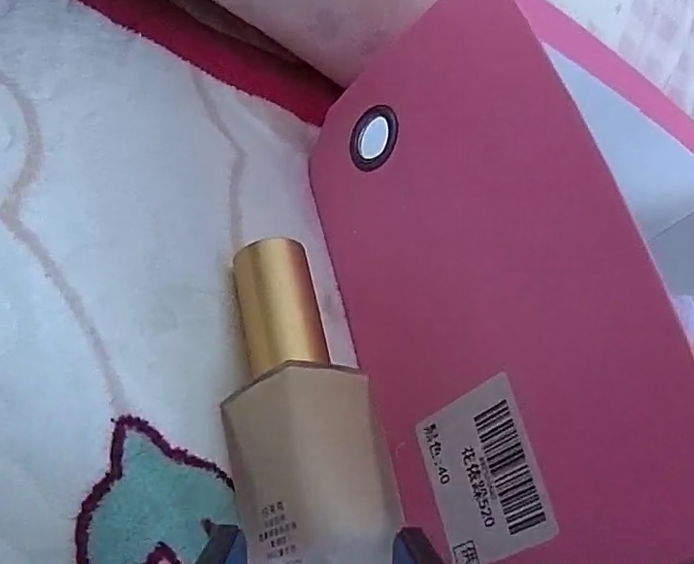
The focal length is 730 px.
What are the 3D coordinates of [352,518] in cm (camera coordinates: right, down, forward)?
(0.2, 6.1, 18.1)

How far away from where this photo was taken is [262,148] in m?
0.270

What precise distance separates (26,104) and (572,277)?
0.557 feet

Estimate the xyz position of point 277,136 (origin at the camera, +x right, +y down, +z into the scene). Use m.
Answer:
(-0.027, -0.057, 0.280)

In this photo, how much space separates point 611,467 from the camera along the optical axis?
0.561 ft

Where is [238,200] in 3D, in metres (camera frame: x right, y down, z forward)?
(-0.037, -0.029, 0.249)

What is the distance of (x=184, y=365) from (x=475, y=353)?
0.276 ft

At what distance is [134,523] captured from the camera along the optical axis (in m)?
0.165

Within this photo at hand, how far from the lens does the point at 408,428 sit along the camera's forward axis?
0.746 feet

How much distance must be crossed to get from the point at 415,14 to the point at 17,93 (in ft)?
0.527

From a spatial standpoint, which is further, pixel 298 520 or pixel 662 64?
pixel 662 64

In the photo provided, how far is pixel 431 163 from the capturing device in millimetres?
237

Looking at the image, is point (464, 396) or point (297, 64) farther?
point (297, 64)

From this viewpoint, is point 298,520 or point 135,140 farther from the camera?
point 135,140

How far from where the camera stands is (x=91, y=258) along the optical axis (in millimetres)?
196

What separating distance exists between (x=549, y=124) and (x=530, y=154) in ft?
0.036

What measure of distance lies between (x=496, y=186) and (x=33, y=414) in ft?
0.475

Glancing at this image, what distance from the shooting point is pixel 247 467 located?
192mm

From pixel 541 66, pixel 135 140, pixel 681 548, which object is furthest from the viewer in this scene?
pixel 135 140

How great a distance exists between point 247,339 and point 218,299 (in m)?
0.017

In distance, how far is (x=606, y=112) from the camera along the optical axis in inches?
12.76

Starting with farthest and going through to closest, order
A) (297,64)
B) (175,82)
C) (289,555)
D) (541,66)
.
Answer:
(297,64) > (175,82) > (541,66) > (289,555)

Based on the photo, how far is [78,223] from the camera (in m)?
0.199
